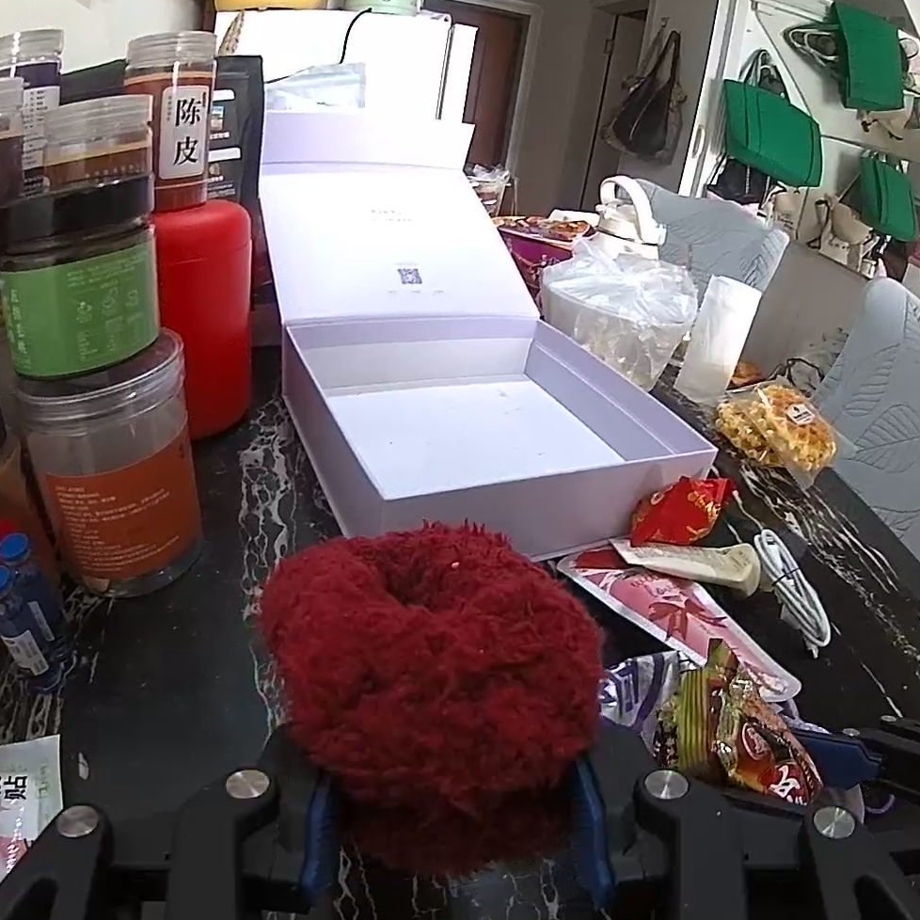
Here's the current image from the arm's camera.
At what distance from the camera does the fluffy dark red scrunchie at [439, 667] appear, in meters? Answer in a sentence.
Measured from the camera, the fluffy dark red scrunchie at [439, 667] is 0.082 meters away.
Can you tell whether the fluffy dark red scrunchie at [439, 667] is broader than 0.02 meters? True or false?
true
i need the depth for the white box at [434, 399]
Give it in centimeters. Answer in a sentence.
The white box at [434, 399] is at a depth of 44.5 centimeters.
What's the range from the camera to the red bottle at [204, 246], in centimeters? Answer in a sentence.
Looking through the camera, the red bottle at [204, 246] is about 29.1 centimeters away.
